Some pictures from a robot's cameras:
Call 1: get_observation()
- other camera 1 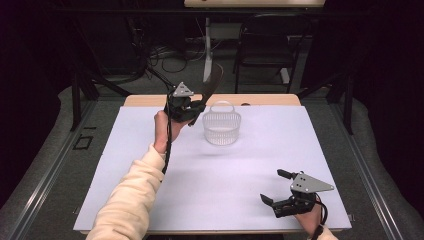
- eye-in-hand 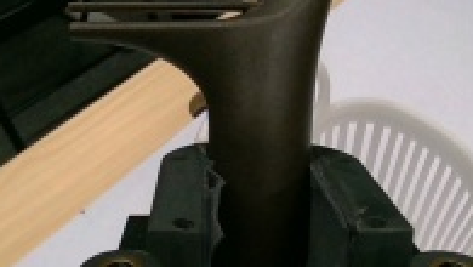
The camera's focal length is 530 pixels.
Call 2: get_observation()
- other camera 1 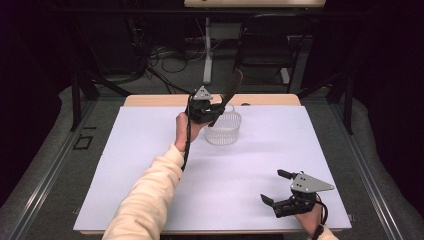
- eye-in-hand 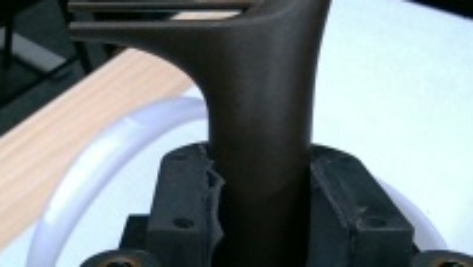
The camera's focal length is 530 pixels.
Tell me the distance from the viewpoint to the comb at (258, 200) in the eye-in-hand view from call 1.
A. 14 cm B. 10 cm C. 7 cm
B.
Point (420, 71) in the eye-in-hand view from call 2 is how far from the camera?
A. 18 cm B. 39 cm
B.
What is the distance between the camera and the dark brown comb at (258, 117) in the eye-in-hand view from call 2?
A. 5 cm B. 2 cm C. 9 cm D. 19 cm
C.
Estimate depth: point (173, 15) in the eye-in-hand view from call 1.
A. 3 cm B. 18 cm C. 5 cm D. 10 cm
D.
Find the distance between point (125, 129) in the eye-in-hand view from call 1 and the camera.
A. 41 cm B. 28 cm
A.
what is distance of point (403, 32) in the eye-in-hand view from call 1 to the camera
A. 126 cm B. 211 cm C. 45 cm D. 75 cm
C.
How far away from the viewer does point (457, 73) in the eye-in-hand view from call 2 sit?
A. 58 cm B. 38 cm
B.
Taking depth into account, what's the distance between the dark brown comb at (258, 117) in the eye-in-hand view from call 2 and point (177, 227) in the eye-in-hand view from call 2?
3 cm
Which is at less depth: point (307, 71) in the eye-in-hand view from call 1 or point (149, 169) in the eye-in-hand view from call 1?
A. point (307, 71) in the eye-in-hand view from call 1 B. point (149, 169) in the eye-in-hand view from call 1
A.
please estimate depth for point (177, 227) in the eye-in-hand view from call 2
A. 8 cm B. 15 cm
A.
